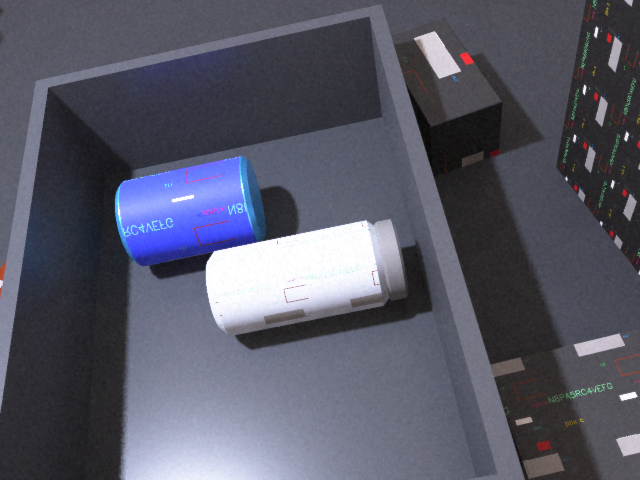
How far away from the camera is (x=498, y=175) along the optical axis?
0.604m

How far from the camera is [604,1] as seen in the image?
44.0 centimetres

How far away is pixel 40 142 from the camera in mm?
545

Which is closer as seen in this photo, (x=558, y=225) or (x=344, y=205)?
(x=558, y=225)

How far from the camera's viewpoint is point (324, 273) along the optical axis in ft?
1.637

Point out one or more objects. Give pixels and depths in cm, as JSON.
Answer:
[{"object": "can", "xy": [190, 211], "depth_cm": 54.7}]

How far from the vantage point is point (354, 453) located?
0.483 meters

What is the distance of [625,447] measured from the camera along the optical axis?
1.448 ft

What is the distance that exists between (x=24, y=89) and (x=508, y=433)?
0.660 m

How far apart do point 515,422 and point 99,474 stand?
29.9cm

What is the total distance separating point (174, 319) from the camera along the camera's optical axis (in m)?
0.570

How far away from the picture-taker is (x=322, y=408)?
1.660 feet

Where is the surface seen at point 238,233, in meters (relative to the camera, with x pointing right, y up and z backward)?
(-0.066, 0.005, -0.556)

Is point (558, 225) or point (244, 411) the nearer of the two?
point (244, 411)

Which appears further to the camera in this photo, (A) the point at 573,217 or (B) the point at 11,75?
(B) the point at 11,75

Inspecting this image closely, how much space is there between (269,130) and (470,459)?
1.145 feet

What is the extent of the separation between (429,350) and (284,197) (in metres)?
0.198

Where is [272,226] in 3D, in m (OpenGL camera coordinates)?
(-0.042, 0.012, -0.608)
